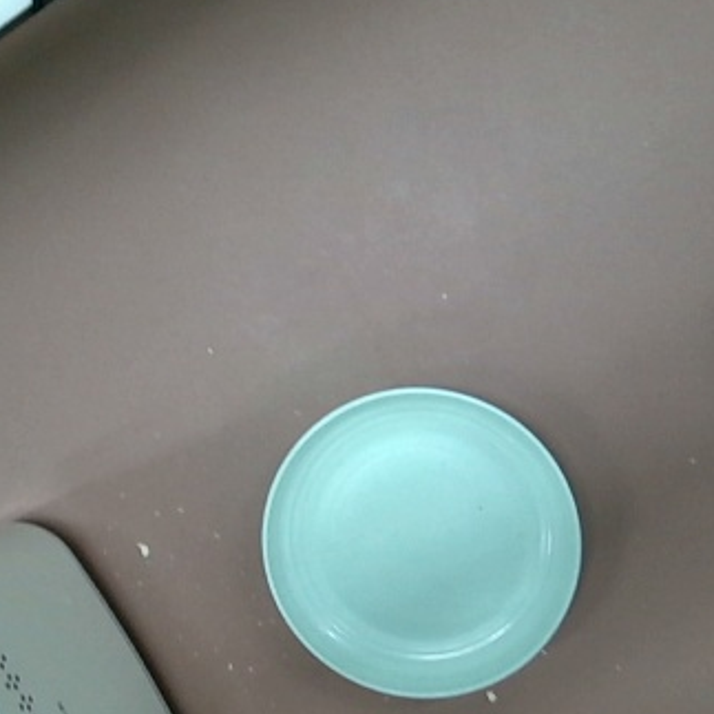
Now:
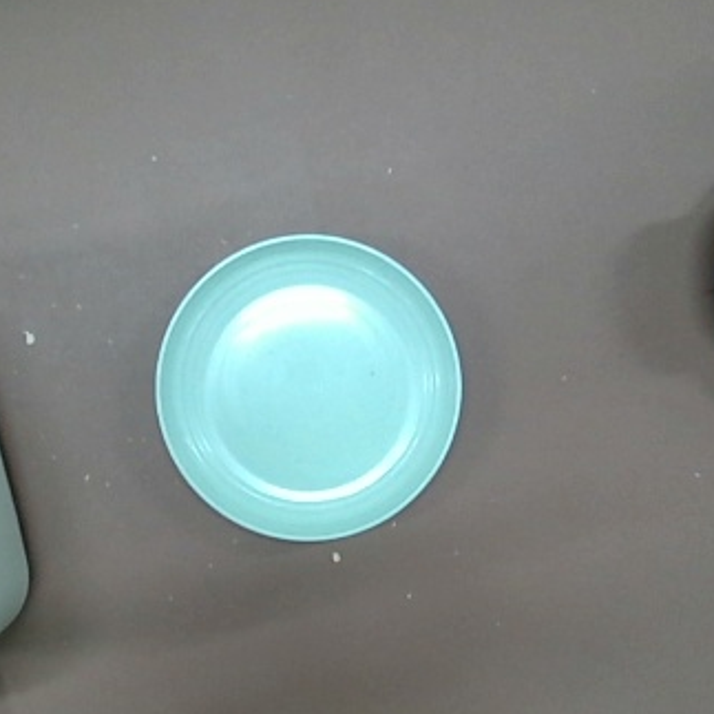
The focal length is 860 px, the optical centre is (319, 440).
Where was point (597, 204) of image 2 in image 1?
[683, 265]
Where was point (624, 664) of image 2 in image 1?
out of view
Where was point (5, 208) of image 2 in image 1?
[91, 436]
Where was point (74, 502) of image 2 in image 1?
[224, 692]
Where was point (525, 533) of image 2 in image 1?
[690, 633]
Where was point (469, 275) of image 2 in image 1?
[558, 379]
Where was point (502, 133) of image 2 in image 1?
[556, 222]
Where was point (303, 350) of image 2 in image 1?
[404, 502]
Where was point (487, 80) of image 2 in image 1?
[524, 172]
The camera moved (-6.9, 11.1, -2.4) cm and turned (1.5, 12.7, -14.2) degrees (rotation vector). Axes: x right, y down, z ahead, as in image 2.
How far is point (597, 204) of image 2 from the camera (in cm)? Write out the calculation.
In image 1: (683, 265)
Lens distortion: small
Without the rotation = (683, 265) rotated by (-1.5, -12.7, 14.2) degrees = (501, 364)
Shift in y = 364 - 204 = 160 px
Pixels from centre = 364 - 440 = -76 px
Depth = (focal length · move down - pixels from centre · move ahead) / shift = (860 · 11.1 - (-76) · (-2.4)) / 160 = (9546 - 182.4) / 160 = 9363.6 / 160 = 58.5 cm
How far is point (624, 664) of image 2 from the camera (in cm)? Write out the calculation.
In image 1: out of view, so can't triangulate
Depth by eye ≈ 60.4 cm
